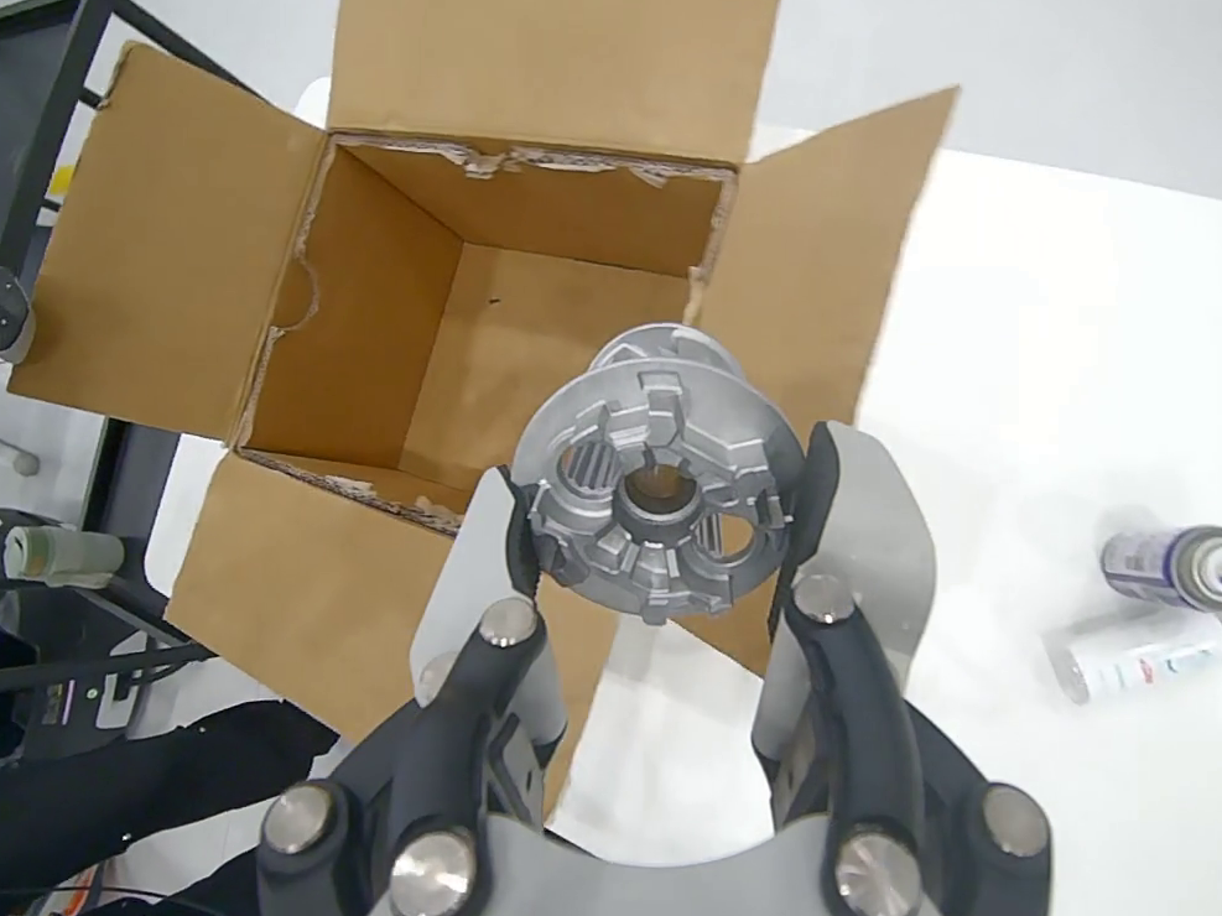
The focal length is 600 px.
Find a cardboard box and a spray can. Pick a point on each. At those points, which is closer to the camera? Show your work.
Cardboard box: pixel (529, 173), depth ≈ 38.5 cm
Spray can: pixel (1211, 568), depth ≈ 27.9 cm
Depths: 27.9 < 38.5
Closer to the camera: spray can
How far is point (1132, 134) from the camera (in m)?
0.949
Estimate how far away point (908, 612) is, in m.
0.091
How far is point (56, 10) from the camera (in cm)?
60.0
